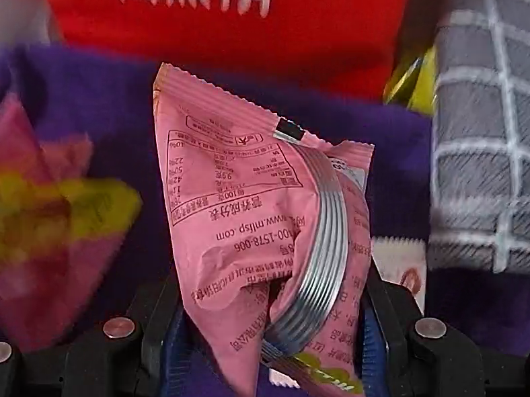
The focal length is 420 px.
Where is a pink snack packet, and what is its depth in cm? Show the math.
Pixel: (257, 191)
Edges: (172, 246), (369, 245)
Size in the image = sqrt((369 - 172)^2 + (246 - 245)^2) = 197 px
True size: about 4.5 cm
Distance = focal length * true size / size in the image = 420 * 4.5 / 197 = 9.6 cm
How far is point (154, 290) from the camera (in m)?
0.09
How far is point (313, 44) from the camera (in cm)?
21.1
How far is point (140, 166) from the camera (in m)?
0.23
